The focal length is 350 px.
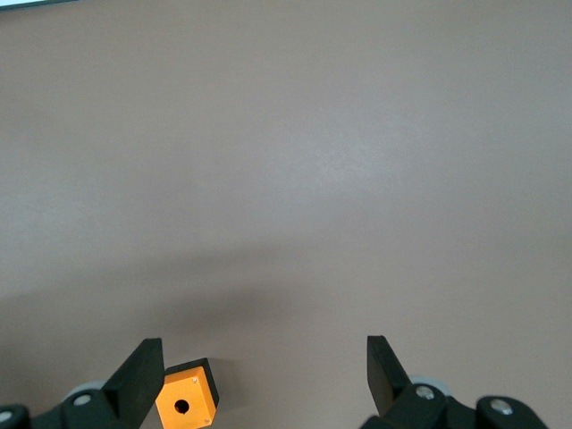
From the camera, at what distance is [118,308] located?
565mm

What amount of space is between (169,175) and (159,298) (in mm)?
200

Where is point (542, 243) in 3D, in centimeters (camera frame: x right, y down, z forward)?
(41.3, 4.5, 55.5)

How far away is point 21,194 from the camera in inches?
21.92

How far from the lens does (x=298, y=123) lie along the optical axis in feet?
1.802

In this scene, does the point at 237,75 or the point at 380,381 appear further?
the point at 237,75

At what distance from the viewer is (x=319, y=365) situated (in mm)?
567

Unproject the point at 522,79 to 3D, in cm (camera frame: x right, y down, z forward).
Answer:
(37.1, -21.7, 54.3)

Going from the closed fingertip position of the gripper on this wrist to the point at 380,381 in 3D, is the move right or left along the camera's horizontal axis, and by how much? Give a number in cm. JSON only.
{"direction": "right", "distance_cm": 4.5}

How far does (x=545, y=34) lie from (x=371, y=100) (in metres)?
0.291

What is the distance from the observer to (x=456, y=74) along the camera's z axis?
21.40 inches

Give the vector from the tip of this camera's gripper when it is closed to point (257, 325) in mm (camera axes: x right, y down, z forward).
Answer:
(-39, 120, 401)

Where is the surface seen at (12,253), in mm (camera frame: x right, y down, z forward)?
(-453, 61, 561)

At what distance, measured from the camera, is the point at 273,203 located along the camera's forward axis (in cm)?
55.5

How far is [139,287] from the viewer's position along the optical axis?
56.3cm

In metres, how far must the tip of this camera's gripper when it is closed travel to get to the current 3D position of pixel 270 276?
0.399

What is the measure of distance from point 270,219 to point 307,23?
315 millimetres

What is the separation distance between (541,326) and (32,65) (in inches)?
36.40

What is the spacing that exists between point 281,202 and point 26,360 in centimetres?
49.9

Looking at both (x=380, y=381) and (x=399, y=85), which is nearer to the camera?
(x=380, y=381)

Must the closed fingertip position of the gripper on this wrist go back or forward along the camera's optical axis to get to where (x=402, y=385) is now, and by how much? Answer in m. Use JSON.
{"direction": "back", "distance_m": 0.051}

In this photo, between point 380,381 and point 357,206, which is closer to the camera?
point 380,381

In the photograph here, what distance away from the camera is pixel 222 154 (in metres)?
0.552

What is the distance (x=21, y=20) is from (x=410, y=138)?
2.114ft

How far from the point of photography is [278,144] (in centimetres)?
55.1
